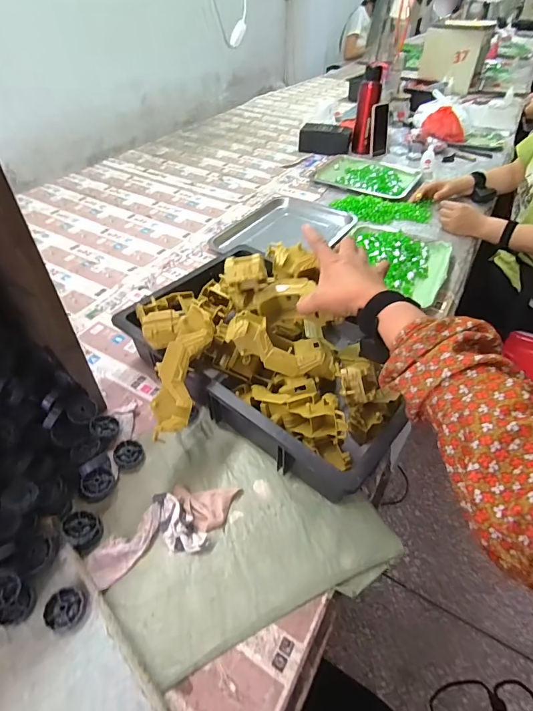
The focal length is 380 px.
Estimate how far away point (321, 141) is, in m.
1.300
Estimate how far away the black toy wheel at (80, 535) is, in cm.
45.2
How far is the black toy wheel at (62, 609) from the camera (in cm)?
40.0
